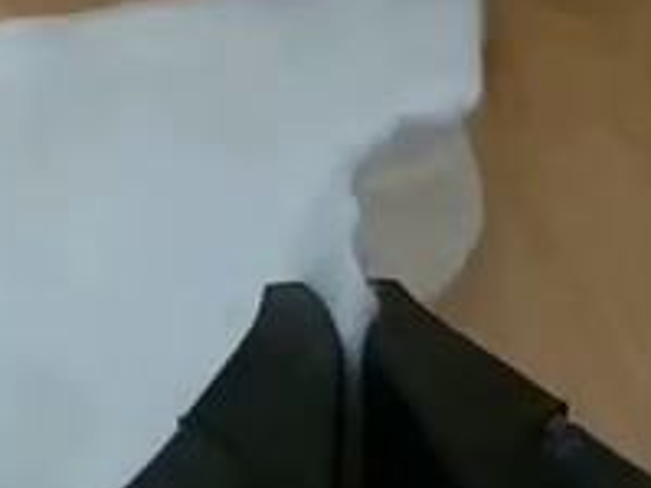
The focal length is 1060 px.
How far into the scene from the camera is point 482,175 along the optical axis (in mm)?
158

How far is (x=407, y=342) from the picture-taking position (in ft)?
0.300

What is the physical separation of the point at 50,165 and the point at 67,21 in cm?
3.1

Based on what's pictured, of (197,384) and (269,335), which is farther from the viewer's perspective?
(197,384)

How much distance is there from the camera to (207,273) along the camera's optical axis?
0.502ft

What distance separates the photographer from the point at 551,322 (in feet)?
0.478

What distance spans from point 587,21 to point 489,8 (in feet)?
0.051

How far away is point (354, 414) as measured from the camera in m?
0.091

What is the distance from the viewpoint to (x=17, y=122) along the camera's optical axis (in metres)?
0.170

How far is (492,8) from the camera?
17.5 centimetres

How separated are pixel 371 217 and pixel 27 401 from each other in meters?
0.055

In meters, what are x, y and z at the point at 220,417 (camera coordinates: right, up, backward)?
(-0.008, -0.012, -0.076)

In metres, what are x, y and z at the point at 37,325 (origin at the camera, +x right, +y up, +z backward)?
(-0.042, -0.012, -0.151)

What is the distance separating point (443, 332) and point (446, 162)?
0.069m

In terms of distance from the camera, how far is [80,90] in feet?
0.564

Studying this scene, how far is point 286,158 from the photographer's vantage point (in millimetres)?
162

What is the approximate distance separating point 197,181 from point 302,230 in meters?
0.019

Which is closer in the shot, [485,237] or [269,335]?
[269,335]

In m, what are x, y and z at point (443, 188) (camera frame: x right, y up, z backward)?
(0.017, 0.008, -0.157)

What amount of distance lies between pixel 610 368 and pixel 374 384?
0.063m
